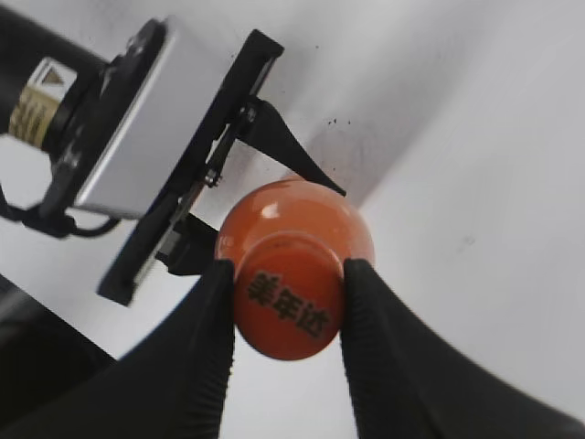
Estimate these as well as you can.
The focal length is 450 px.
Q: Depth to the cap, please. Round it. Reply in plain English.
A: Depth: 11 centimeters.
